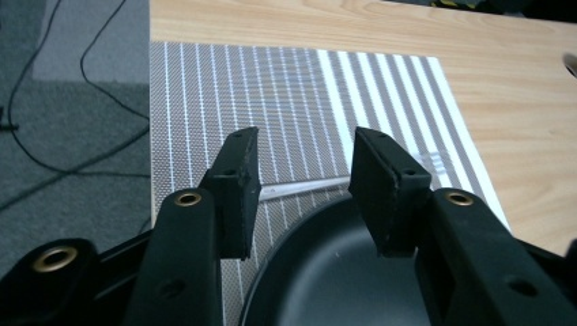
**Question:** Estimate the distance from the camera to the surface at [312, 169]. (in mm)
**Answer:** 247 millimeters.

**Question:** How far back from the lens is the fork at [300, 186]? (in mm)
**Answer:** 236 millimeters or so.

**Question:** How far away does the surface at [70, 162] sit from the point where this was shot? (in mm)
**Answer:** Maybe 804 millimeters.

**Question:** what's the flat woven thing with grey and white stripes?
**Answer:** a placemat

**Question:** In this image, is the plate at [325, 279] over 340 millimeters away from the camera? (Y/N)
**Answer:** N

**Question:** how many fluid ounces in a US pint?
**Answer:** 16 fluid ounces

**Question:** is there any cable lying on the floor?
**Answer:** Yes, there are dark cables on the floor.

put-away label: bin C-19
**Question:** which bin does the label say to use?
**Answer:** C-19

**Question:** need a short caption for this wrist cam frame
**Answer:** Gripper over a striped placemat

